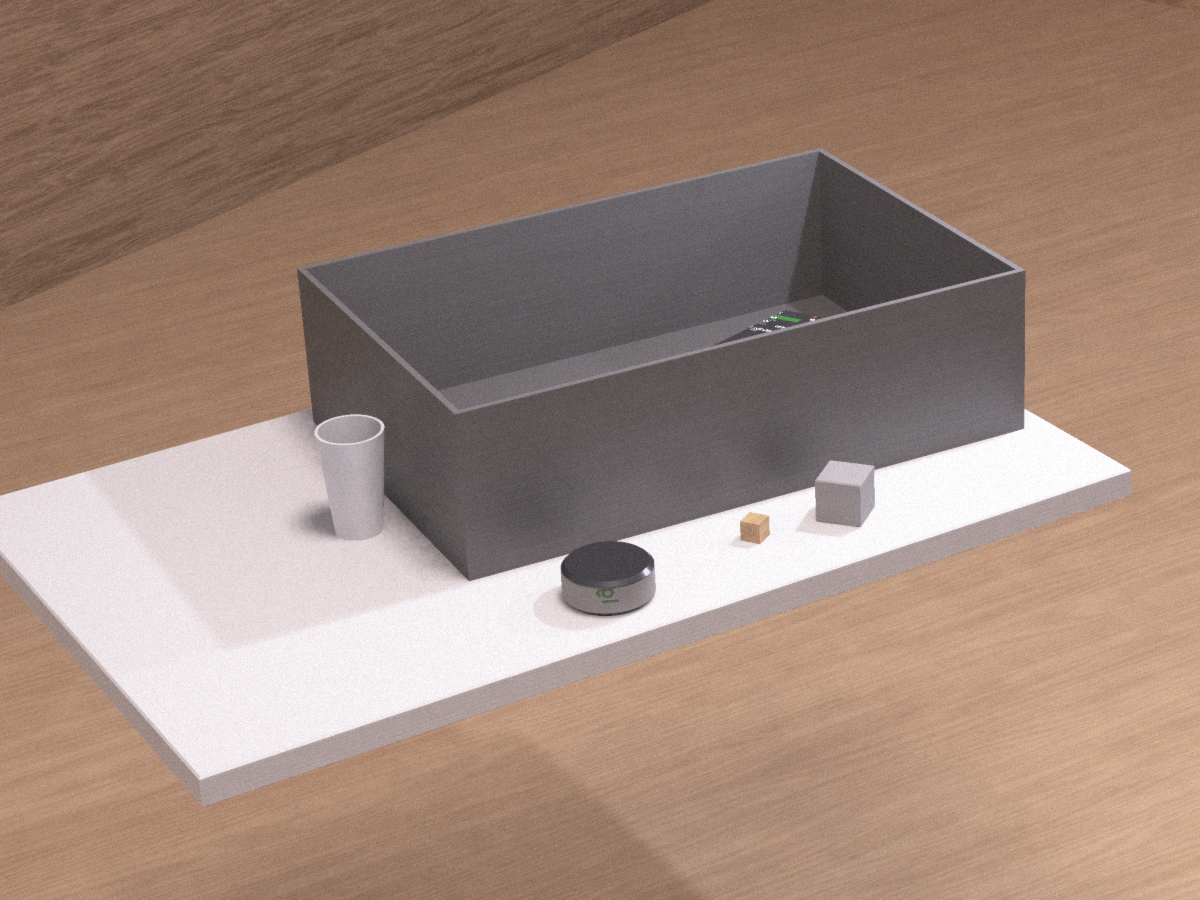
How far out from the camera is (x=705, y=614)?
275.2 cm

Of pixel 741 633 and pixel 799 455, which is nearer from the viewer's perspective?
pixel 799 455

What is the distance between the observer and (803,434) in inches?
115.22

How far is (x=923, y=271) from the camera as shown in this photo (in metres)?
3.142

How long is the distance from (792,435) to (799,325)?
110 millimetres

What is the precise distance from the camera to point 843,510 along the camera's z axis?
2.873m

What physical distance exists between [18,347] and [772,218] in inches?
96.51

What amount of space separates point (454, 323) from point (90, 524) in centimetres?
44.6

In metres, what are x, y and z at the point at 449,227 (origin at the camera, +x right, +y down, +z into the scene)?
(-0.285, -0.421, 5.823)

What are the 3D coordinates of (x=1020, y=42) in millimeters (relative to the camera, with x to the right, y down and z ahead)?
(901, -873, 6597)

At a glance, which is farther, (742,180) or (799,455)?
(742,180)

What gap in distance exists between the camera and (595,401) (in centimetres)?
280.9

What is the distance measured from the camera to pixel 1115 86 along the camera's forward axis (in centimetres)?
631.8

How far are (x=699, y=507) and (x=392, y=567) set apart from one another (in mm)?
296

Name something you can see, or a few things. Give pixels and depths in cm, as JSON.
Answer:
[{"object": "can", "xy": [608, 578], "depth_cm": 274.0}, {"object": "block", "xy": [845, 493], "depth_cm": 286.5}]

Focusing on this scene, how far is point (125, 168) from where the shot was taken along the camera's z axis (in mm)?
5729

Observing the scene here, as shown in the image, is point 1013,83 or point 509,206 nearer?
point 509,206

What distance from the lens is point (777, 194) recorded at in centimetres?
328.7
